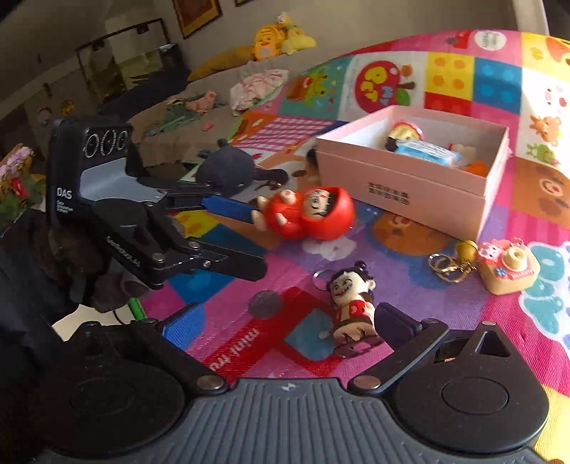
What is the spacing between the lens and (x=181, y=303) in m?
0.237

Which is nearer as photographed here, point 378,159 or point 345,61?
point 378,159

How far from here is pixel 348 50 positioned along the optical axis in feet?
3.470

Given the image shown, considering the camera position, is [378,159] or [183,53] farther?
[183,53]

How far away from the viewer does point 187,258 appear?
0.142 m

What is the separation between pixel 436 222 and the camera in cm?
23.0

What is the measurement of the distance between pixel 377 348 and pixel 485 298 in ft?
0.322

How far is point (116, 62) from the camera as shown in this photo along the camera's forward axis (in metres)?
2.087

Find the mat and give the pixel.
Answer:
[541,363]

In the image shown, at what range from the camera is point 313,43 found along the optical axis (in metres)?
1.172

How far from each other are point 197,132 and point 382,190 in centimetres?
129.3

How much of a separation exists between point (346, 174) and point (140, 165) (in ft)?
7.676

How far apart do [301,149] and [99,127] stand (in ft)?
1.232

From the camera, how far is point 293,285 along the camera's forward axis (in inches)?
8.88

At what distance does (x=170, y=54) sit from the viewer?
2.106m

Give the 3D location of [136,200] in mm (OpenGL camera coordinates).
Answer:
(-115, 31, -177)

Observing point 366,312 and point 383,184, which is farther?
point 383,184

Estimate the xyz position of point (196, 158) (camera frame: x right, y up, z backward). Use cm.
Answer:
(-44.4, 39.8, -119.4)
